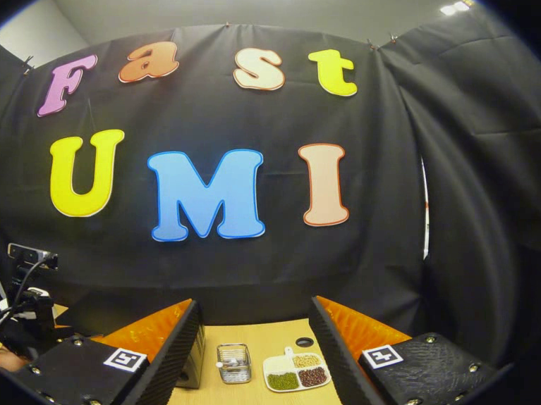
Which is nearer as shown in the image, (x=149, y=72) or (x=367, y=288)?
(x=149, y=72)

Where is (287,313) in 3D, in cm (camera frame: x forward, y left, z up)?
(68.5, -6.5, -42.8)

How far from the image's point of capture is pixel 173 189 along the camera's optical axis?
609 millimetres

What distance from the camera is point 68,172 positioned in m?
0.504

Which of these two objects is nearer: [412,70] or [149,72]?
[149,72]

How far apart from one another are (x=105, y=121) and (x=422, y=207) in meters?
1.192

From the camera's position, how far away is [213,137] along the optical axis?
2.114 ft

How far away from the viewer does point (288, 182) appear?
0.701 meters

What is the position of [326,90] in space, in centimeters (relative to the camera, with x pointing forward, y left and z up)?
(75.1, -22.5, 48.4)

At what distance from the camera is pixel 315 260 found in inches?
28.16

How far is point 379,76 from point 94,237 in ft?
4.327

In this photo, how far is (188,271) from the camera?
24.15 inches

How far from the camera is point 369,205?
76.4cm

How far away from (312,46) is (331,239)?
90.5 cm

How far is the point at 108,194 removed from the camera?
550 mm

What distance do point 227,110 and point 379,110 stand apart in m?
0.608

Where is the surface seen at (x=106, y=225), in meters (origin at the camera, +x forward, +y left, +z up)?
(0.548, 0.492, -0.078)

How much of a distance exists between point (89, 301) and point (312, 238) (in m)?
0.816

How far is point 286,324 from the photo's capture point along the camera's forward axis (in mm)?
635

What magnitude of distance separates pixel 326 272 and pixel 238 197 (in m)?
0.411

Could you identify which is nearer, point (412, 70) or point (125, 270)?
point (125, 270)
